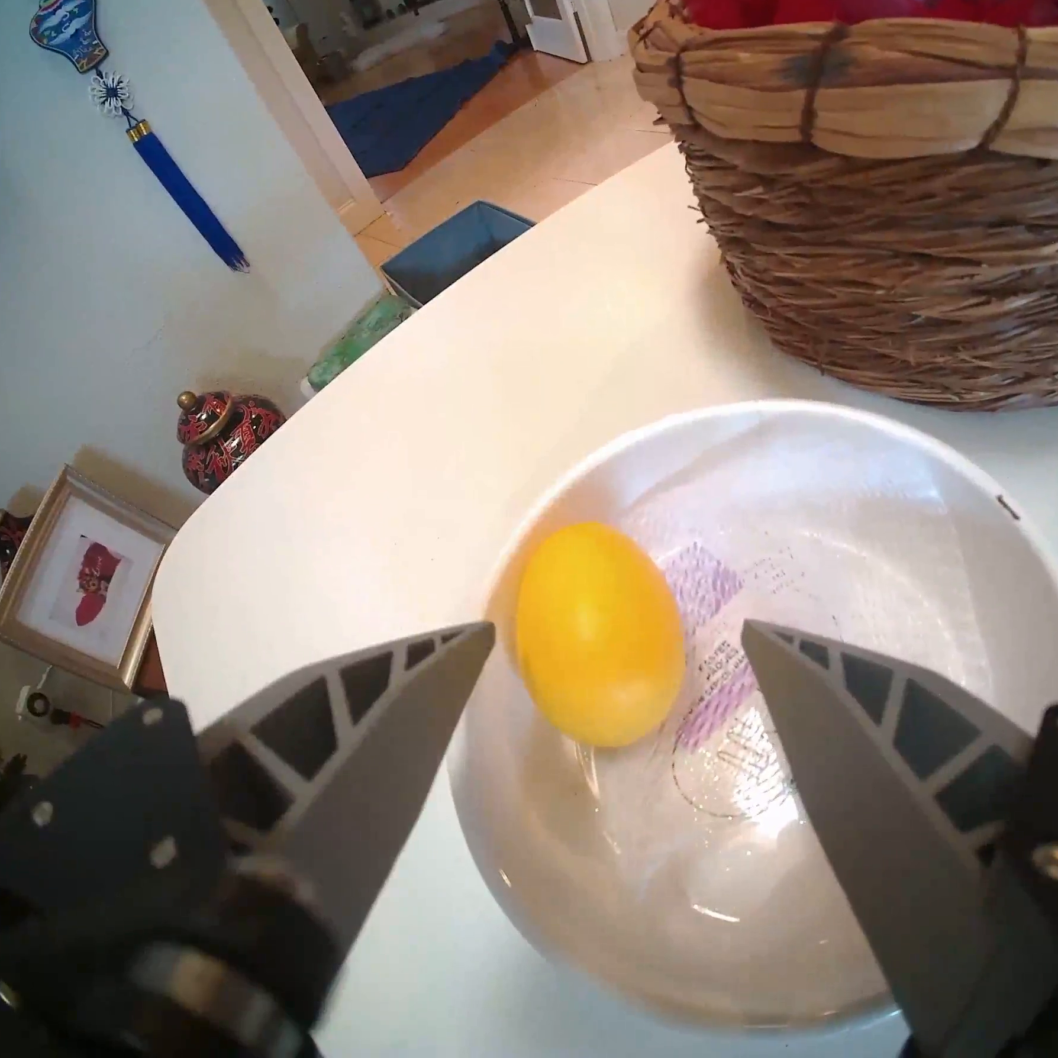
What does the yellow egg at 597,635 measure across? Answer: 4.1 centimetres wide.
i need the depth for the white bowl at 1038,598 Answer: Roughly 11.7 centimetres.
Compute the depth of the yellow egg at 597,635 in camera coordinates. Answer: Depth: 12.8 centimetres.
